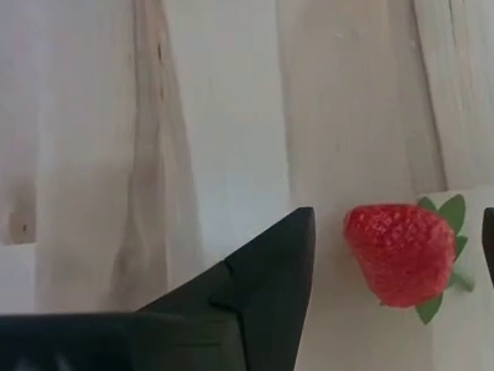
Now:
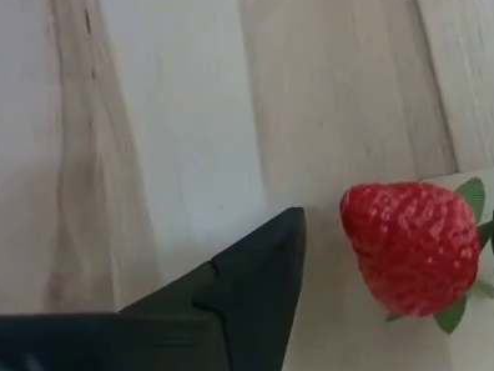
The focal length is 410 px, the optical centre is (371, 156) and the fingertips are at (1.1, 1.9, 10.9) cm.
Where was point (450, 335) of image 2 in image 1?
[427, 324]
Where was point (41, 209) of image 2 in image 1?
[114, 198]
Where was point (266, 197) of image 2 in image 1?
[291, 201]
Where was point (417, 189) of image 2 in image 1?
[406, 211]
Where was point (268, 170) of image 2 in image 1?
[295, 180]
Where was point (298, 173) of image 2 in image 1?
[319, 184]
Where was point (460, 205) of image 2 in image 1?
[441, 224]
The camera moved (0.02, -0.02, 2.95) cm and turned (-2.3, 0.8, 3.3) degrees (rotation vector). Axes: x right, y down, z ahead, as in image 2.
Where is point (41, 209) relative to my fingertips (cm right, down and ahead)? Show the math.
In image 1: (114, 198)
Lens distortion: small
Corrected for the turn = (114, 198) rotated by (2.3, -0.8, -3.3) degrees = (109, 197)
Shift in x = 109 - 41 = 68 px
Pixels from centre = 109 - 371 = -262 px
Depth = (focal length * move right - pixels from centre * move ahead) / shift = (410 * 0.02 - (-262) * 2.95) / 68 = (8.2 - (-772.9)) / 68 = 781.1 / 68 = 11.5 cm
Right of the camera = (x - centre x) * depth / focal length = (41 - 371) * 11.5 / 410 = -9.3 cm
Down from the camera = (y - centre y) * depth / focal length = (209 - 156) * 11.5 / 410 = 1.5 cm
From the fingertips = (right, down, depth) - fingertips = (-9.3, 1.5, 11.5) - (1.1, 1.9, 10.9) = (-10.4, -0.4, 0.6) cm
If I closed now, would that point be between the fingertips? no
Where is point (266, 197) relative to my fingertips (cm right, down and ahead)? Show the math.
In image 1: (291, 201)
Lens distortion: small
Corrected for the turn = (291, 201) rotated by (2.3, -0.8, -3.3) degrees = (288, 189)
Shift in x = 288 - 266 = 22 px
Pixels from centre = 288 - 371 = -83 px
Depth = (focal length * move right - pixels from centre * move ahead) / shift = (410 * 0.02 - (-83) * 2.95) / 22 = (8.2 - (-244.85)) / 22 = 253.05 / 22 = 11.5 cm
Right of the camera = (x - centre x) * depth / focal length = (266 - 371) * 11.5 / 410 = -2.9 cm
Down from the camera = (y - centre y) * depth / focal length = (197 - 156) * 11.5 / 410 = 1.1 cm
From the fingertips = (right, down, depth) - fingertips = (-2.9, 1.1, 11.5) - (1.1, 1.9, 10.9) = (-4.0, -0.8, 0.6) cm
If I closed now, would that point be between the fingertips? maybe
